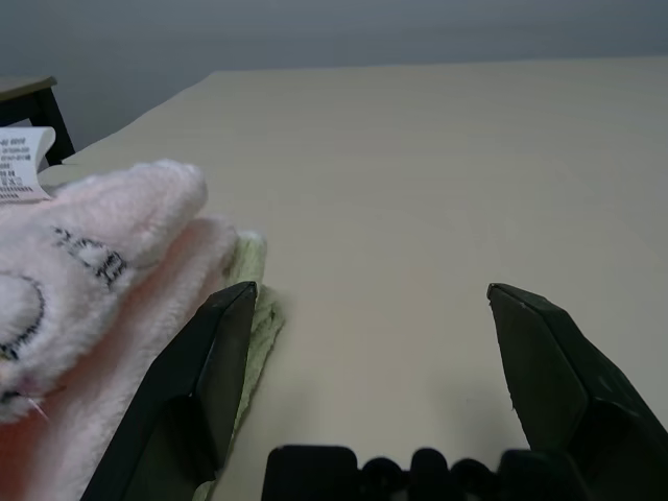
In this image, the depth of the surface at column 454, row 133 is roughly 18.9 inches.
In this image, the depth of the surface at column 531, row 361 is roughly 3.7 inches.
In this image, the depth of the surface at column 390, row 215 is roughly 12.4 inches.
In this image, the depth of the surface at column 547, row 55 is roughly 34.1 inches.
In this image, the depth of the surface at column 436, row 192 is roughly 13.6 inches.
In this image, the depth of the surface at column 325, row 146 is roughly 18.6 inches.
